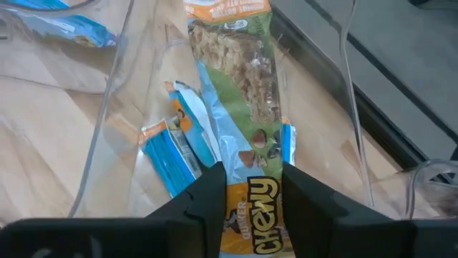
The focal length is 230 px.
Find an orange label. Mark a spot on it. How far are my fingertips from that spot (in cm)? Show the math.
Where the fingertips would meet: at (253, 169), depth ≈ 10.9 cm
Orange label: at (213, 11), depth ≈ 10.9 cm
Ahead = object depth − fingertip depth = 10.9 − 10.9 = 0.0 cm
Right of the fingertips ≈ -1.8 cm
Down from the fingertips ≈ -7.4 cm
Total distance = √(ahead² + right² + down²) = √(0.0² + (-1.8)² + (-7.4)²) = 7.6 cm
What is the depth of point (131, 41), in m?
0.24
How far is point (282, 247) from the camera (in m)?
0.10
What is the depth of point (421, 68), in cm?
167.4
